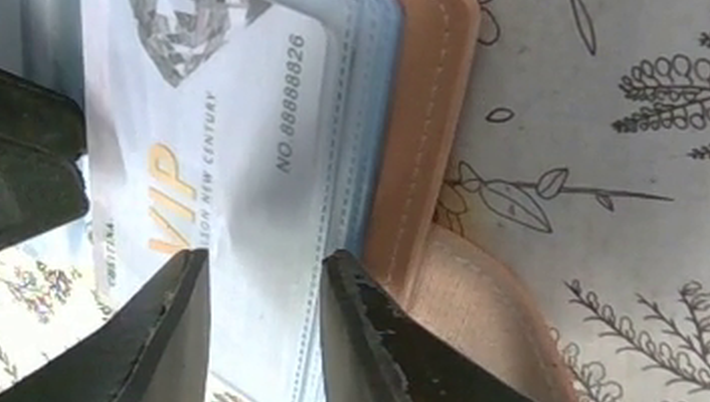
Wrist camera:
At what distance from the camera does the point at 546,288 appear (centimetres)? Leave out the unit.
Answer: 13.8
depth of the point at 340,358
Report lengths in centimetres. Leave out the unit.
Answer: 11.5
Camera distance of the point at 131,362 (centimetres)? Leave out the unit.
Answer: 9.3
